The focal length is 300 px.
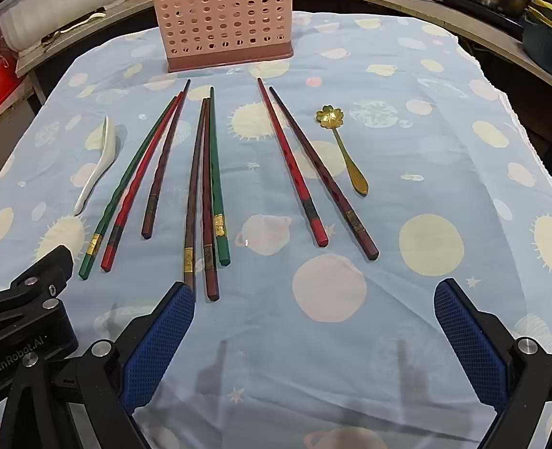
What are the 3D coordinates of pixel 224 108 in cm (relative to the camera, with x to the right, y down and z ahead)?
(-6.1, -12.9, 31.7)

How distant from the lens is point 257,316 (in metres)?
0.186

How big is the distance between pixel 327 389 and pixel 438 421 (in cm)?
7.2

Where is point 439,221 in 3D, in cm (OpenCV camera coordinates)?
(12.7, -0.1, 20.9)

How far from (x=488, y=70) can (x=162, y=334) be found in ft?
2.785

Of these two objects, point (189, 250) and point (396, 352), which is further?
point (189, 250)

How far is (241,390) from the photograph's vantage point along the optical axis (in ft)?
0.520

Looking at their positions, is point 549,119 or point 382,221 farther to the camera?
point 549,119

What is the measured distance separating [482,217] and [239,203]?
7.92 inches

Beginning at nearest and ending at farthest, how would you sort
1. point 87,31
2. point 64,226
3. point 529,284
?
point 529,284 < point 64,226 < point 87,31

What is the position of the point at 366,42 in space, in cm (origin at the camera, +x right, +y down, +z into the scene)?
(13.4, -28.4, 38.8)

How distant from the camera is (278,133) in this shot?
280 millimetres

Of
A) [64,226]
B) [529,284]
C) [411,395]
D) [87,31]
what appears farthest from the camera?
[87,31]

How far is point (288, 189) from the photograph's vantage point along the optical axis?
0.244 m

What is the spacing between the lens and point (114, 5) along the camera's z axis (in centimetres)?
57.0

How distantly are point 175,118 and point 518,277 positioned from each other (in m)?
0.368

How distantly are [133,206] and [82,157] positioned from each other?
0.417ft

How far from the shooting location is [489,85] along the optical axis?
32.9 cm

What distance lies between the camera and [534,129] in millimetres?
550

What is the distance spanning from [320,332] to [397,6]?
2.420ft

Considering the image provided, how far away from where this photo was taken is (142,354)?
3.01 inches

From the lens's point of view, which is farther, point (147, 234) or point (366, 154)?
point (366, 154)

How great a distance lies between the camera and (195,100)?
0.332 m
